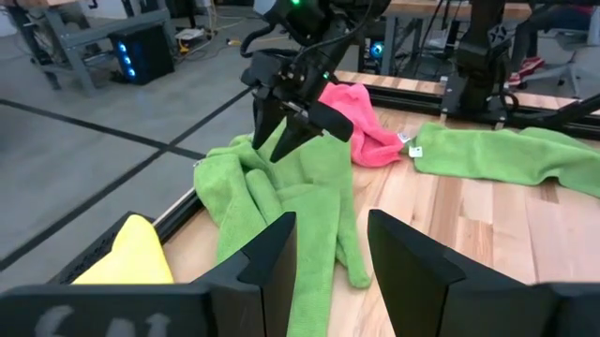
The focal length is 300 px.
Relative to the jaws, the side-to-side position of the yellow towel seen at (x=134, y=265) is 8.1 inches to the left.
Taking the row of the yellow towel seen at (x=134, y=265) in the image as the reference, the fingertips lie above it.
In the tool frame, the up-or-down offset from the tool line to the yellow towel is 6.6 inches down.
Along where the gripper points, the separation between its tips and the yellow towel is 7.7 inches.
